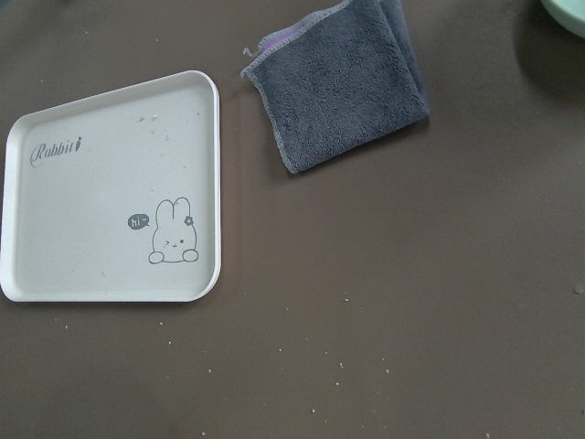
Of the pair the spot at pixel <430, 278> and the spot at pixel <132, 106>, the one farther out is the spot at pixel <132, 106>.
Of the pair the spot at pixel <324, 254> and the spot at pixel <90, 355>, the one farther out is the spot at pixel <90, 355>.
In camera coordinates, the spot at pixel <249, 165> has a depth of 38.9 cm.
